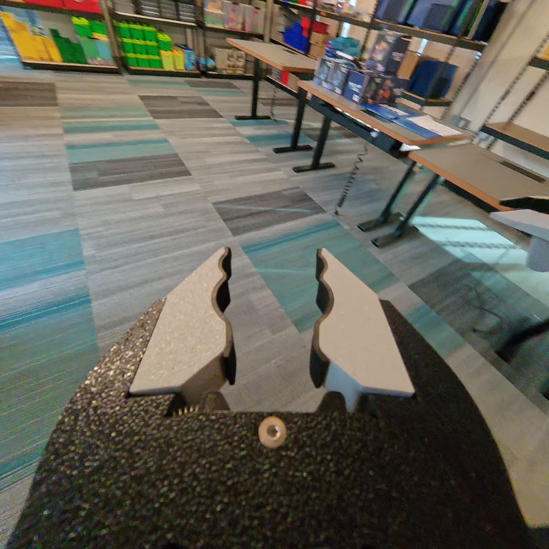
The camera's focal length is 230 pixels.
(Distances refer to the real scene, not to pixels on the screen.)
The spot at (462, 203) lies at a distance from the spot at (316, 169) of about one hundred seventy centimetres.
The camera sees the spot at (57, 98) at a depth of two hundred seventy-eight centimetres.
Measured in 3D, the distance from the spot at (497, 22) to the spot at (57, 98) is five hundred centimetres.
Relative to the camera, the spot at (316, 169) sits at a depth of two hundred sixty centimetres.
The distance from the camera to the spot at (497, 22) is two hundred forty-two centimetres.
The 3D distance between the spot at (384, 95) and the spot at (406, 11) comes to one hundred eighty-nine centimetres.
The spot at (384, 95) sits one hundred eighty-one centimetres from the camera.
In this photo, of the spot at (22, 191) and the spot at (406, 11), the more distant one is the spot at (406, 11).
